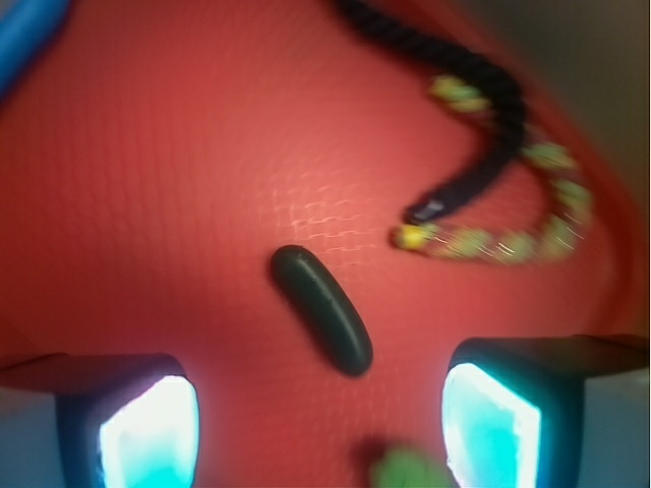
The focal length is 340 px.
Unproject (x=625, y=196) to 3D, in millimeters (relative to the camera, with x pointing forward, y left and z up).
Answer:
(206, -213, 35)

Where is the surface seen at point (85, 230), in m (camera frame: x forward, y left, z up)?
(0.167, 0.114, 0.010)

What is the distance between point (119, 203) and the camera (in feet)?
0.556

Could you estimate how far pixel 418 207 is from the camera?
186mm

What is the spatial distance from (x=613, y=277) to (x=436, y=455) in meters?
0.174

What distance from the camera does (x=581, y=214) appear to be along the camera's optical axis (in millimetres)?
196

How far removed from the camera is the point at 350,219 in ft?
0.617

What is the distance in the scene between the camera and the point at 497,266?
20.2 cm

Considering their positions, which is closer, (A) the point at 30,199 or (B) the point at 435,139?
(A) the point at 30,199

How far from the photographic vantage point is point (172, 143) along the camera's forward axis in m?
0.174

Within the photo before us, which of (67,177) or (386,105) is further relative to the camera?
(386,105)

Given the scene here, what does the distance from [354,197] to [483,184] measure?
73 millimetres

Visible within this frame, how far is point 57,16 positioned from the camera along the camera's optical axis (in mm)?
155

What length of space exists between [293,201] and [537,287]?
0.164m

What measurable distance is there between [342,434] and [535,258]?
0.501 ft

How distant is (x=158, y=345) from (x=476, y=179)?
195 millimetres

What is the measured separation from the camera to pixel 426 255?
0.195 meters

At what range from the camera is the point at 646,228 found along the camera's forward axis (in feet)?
0.683

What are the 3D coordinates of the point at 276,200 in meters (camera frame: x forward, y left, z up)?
(0.182, 0.018, 0.026)

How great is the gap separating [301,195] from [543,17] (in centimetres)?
19.6

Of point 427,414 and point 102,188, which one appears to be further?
point 427,414
